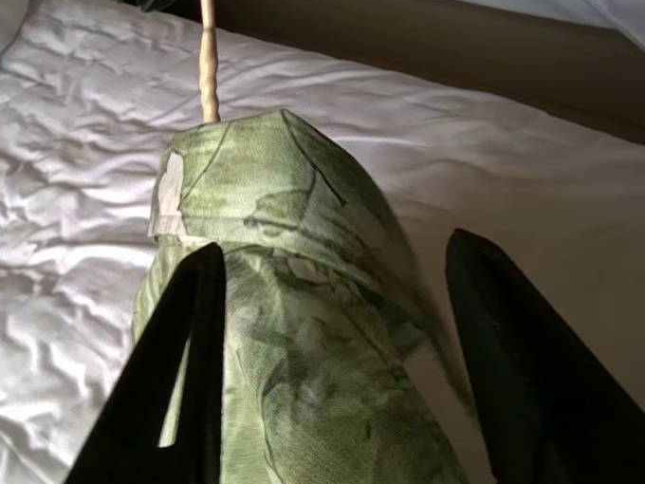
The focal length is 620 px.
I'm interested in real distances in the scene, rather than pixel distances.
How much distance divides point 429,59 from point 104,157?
3.291 ft

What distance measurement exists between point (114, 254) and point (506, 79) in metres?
1.079

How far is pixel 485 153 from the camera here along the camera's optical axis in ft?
2.079

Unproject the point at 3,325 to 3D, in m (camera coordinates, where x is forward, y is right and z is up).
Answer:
(0.593, -0.325, -0.084)

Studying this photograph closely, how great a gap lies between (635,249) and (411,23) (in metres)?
1.057

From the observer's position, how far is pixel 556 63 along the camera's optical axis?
131.0cm

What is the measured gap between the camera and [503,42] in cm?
135.9

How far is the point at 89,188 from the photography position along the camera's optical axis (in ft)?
2.301

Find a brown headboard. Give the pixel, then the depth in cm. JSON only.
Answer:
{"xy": [479, 49], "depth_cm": 141.6}

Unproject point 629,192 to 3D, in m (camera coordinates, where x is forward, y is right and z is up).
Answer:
(0.576, 0.275, 0.044)

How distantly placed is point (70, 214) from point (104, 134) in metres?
0.132

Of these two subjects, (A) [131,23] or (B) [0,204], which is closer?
(B) [0,204]

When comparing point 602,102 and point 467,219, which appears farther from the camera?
point 602,102

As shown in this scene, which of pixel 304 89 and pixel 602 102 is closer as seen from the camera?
pixel 304 89

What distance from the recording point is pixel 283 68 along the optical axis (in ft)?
2.585

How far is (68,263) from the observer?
633mm

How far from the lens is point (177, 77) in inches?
32.05

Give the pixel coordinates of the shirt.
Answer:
(328, 390)

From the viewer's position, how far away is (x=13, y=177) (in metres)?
0.738
